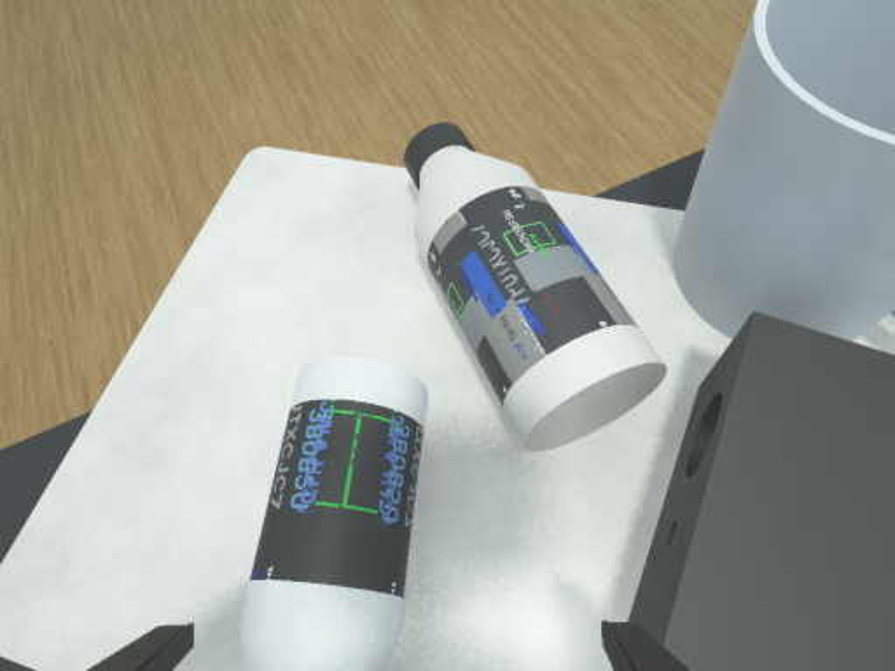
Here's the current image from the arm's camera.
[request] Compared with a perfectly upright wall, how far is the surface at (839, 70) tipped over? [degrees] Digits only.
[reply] 2
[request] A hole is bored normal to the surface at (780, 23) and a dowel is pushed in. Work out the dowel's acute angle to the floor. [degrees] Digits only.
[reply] 1
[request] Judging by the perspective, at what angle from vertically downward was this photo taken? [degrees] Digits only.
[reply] 29
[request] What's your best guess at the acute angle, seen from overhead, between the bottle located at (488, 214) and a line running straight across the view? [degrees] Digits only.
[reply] 66
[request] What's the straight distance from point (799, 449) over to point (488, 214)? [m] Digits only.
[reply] 0.119
